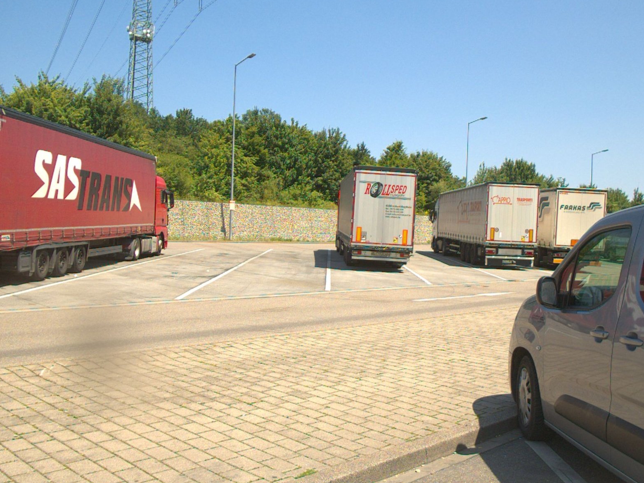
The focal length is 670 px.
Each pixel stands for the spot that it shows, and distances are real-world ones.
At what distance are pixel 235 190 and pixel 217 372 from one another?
46.0 m

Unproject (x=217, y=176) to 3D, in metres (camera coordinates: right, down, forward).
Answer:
(-7.95, -4.72, 51.24)

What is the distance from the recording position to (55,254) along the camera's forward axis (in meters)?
18.5

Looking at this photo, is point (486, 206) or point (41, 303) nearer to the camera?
point (41, 303)

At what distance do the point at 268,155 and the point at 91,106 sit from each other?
52.5 feet

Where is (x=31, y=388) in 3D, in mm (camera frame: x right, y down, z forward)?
(-2529, 1223, 5891)

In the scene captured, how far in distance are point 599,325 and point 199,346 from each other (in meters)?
5.06

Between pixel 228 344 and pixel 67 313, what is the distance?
5659mm

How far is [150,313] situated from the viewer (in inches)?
499

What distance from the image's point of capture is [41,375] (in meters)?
6.41

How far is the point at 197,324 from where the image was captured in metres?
11.1

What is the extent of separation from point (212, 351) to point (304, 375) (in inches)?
57.5

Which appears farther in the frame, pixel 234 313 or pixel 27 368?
pixel 234 313

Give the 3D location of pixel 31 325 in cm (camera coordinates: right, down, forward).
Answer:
(-465, 128, 1082)

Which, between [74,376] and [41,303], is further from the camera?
[41,303]

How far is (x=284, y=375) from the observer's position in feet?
22.0

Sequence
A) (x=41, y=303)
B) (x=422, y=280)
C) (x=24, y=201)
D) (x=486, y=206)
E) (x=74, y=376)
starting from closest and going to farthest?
(x=74, y=376) < (x=41, y=303) < (x=24, y=201) < (x=422, y=280) < (x=486, y=206)

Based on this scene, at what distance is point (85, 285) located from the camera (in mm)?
17334

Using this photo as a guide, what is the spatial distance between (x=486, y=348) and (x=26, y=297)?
10.6 metres

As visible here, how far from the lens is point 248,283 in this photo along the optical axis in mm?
19761

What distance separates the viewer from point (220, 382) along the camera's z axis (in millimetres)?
6353

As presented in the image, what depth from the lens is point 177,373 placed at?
6.62 metres

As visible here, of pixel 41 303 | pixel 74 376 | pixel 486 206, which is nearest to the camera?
pixel 74 376
